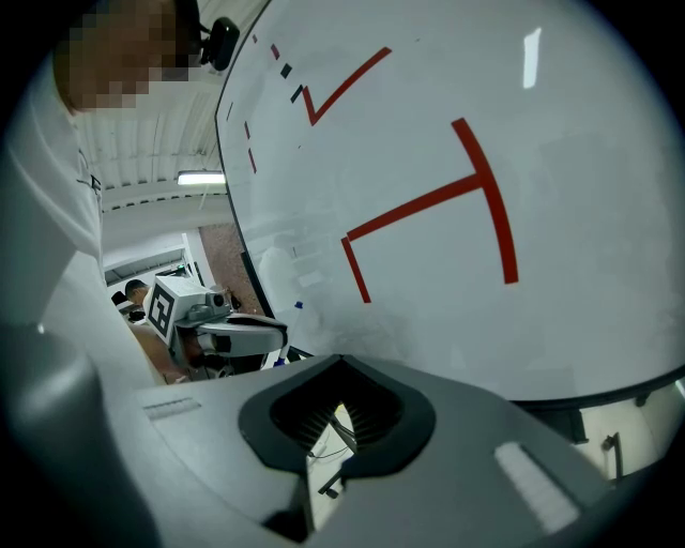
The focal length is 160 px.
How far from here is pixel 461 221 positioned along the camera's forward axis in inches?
3.96

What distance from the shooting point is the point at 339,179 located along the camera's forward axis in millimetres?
156

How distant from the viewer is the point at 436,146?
0.301ft

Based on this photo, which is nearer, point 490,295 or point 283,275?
point 490,295

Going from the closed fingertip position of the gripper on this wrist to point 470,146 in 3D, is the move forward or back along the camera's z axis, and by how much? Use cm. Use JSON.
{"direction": "back", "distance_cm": 2.9}

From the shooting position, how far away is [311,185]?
18.5cm

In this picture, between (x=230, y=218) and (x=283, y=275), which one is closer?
(x=283, y=275)

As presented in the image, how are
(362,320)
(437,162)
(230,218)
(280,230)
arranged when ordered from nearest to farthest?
1. (437,162)
2. (362,320)
3. (280,230)
4. (230,218)

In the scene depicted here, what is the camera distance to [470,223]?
0.097 m

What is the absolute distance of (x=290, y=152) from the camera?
188 mm

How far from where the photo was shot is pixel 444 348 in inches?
5.53

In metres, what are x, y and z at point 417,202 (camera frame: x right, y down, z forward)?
(0.059, -0.056, 0.117)

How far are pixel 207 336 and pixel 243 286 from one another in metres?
3.872

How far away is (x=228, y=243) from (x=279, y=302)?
12.953ft

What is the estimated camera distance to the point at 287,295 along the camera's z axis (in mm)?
333

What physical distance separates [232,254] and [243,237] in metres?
3.706

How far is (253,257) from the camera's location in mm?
399

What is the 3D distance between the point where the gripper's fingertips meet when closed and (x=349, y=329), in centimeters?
12.8

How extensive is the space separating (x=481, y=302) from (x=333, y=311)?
0.188 meters

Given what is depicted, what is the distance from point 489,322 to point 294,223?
0.260 m

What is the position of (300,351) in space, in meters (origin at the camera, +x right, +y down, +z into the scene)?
(-0.117, 0.212, 0.400)

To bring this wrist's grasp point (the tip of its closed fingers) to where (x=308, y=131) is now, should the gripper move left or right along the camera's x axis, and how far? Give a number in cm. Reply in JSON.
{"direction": "left", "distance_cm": 3.6}

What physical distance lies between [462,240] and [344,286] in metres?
0.142

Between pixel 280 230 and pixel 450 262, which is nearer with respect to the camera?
pixel 450 262

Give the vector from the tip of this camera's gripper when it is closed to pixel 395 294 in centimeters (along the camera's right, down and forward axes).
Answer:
(6.0, -3.0, 5.4)

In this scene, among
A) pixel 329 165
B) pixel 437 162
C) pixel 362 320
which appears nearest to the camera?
pixel 437 162

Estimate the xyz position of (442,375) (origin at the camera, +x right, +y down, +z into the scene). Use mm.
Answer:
(112, 117, 150)
